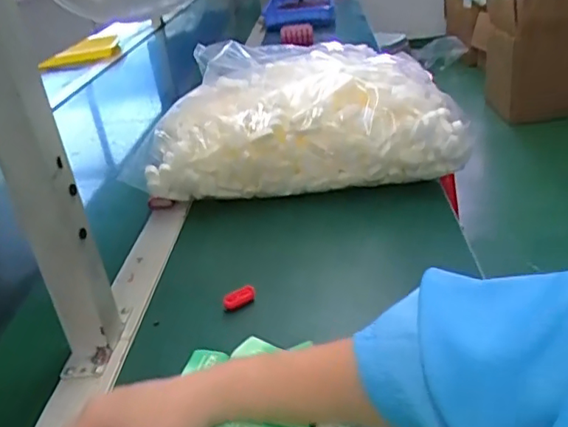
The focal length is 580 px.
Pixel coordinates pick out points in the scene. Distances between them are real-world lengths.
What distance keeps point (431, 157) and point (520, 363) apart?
0.461m

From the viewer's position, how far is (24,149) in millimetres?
444

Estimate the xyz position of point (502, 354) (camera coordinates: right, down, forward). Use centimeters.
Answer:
(11.7, 7.6, 30.9)

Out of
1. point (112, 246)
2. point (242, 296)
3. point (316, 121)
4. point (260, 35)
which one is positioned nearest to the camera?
point (242, 296)

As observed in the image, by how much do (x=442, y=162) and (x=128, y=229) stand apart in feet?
1.413

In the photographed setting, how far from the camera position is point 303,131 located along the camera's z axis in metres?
0.731

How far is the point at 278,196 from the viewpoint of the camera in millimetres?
777

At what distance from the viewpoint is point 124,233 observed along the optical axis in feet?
2.620

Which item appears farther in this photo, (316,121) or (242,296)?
(316,121)

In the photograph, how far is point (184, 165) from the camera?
0.732 meters

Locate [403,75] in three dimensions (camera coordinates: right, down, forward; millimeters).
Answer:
(154, -178, 745)

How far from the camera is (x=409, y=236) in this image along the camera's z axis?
0.838 m

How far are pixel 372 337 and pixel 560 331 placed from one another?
115 millimetres

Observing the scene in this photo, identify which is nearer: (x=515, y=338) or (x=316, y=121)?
(x=515, y=338)

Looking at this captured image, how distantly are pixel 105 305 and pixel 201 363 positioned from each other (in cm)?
10.9

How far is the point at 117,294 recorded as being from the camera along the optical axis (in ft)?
2.080

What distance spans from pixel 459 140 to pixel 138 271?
1.405 feet

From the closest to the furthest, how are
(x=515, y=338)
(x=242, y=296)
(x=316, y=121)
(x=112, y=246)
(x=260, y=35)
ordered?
(x=515, y=338), (x=242, y=296), (x=316, y=121), (x=112, y=246), (x=260, y=35)

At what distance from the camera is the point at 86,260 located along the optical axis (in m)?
0.505

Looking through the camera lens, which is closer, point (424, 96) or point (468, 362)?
point (468, 362)

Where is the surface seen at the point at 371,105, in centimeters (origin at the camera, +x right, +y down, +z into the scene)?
(11.0, -13.6, 72.4)

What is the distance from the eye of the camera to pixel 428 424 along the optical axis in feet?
1.127

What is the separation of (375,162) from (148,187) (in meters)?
0.294
